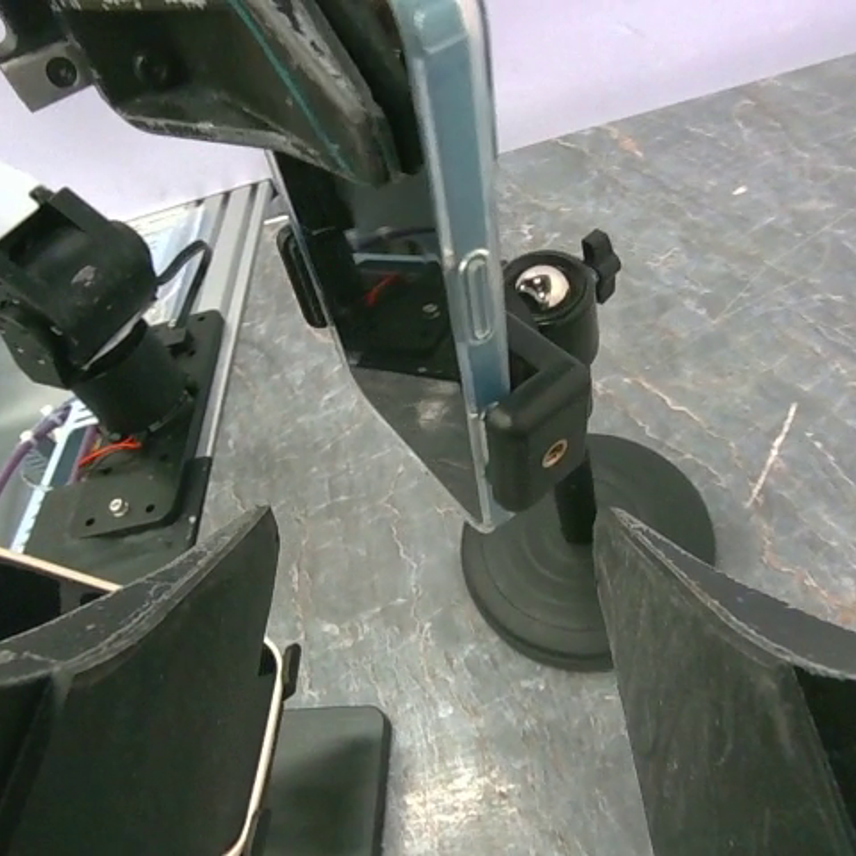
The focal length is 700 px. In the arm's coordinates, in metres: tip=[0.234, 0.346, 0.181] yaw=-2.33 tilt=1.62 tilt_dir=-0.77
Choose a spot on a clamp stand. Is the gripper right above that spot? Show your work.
Clamp stand: at (530, 571)
Spot straight below the gripper: (538, 774)
Offset right in the image ~ 0.006 m
Offset up in the image ~ 0.081 m
Image right, in the arm's axes = (cos(yaw), sin(yaw)) = (cos(-2.33), sin(-2.33)) = (-0.688, -0.725)
Image up, in the arm's axes = (-sin(yaw), cos(yaw)) = (0.725, -0.688)
Move = offset right * image right + offset up * image up = 0.006 * (-0.688, -0.725) + 0.081 * (0.725, -0.688) = (0.055, -0.060) m
Target = tip + move = (0.234, 0.346) + (0.055, -0.060) = (0.289, 0.286) m
Distance to move = sqrt(0.055**2 + (-0.060)**2) = 0.081 m
Lined up (within 0.02 m)? 0.081 >= 0.02, so no
